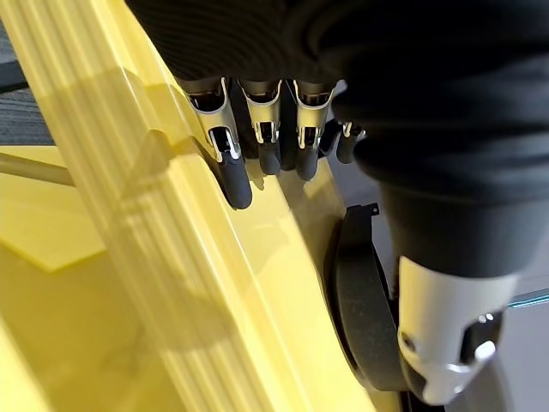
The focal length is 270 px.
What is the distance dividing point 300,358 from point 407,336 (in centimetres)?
9.8

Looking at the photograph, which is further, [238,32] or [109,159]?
[109,159]

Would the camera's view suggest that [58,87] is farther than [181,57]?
Yes

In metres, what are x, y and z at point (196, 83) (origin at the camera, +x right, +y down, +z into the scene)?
(-0.029, -0.048, 0.094)

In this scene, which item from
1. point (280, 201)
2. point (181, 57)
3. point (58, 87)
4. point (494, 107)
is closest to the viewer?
point (494, 107)

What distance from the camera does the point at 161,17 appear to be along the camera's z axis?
6.5 centimetres

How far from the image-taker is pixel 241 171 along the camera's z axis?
0.416 feet

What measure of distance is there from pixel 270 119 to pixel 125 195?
75 millimetres

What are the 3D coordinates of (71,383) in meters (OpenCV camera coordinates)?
(-0.236, 0.182, 0.303)

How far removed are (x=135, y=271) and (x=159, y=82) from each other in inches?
3.09

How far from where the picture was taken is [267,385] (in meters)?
0.112

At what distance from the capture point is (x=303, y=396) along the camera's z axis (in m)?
0.133

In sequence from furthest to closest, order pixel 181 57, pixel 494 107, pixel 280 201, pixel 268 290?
1. pixel 280 201
2. pixel 268 290
3. pixel 181 57
4. pixel 494 107

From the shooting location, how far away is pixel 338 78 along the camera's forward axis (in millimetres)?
70

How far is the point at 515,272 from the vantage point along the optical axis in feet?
0.191

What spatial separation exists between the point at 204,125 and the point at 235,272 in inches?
2.47

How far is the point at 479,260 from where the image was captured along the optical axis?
0.057 metres

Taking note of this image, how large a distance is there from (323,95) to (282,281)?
0.108 m

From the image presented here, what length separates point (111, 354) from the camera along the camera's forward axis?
354mm

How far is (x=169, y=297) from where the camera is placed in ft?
0.358

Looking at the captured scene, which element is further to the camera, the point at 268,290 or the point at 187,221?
the point at 268,290

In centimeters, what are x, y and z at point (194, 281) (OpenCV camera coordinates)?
(-3.4, 2.4, 10.7)

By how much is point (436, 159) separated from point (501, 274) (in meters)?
0.030
